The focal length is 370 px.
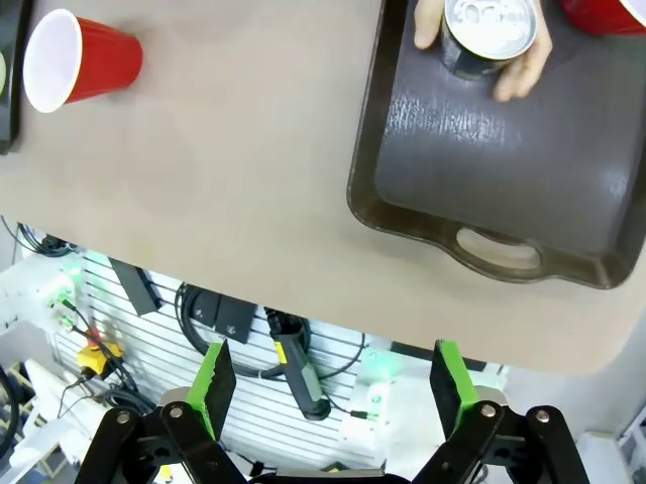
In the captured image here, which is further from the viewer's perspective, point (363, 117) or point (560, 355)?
point (560, 355)

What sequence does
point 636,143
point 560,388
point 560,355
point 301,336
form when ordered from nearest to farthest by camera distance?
1. point 636,143
2. point 560,355
3. point 301,336
4. point 560,388

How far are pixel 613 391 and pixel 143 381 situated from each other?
6.517 ft

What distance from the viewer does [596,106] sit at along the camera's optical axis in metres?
0.24

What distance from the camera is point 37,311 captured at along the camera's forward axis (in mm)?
581

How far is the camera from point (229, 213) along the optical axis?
36.3cm

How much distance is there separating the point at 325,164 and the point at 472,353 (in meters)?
0.25

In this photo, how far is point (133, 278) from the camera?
1.971ft

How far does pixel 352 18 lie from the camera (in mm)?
270

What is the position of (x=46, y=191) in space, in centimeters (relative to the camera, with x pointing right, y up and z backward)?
(-40.8, 8.6, -41.7)

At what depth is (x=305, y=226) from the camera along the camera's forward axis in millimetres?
350

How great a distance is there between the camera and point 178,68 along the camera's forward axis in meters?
0.32

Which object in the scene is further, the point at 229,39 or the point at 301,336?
the point at 301,336

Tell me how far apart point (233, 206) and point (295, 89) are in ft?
0.43

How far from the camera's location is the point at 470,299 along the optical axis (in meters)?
0.34

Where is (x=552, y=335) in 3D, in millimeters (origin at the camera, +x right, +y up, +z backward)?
(241, -91, -335)

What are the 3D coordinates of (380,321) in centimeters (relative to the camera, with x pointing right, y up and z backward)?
(5.4, -7.3, -37.1)

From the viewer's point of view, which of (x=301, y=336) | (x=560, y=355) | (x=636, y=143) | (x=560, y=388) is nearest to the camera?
(x=636, y=143)

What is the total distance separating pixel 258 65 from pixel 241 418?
26.43 inches

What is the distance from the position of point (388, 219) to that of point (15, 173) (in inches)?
22.60

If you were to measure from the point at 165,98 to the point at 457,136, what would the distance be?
289 millimetres

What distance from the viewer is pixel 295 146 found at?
0.32 meters

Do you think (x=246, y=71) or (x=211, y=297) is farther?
(x=211, y=297)
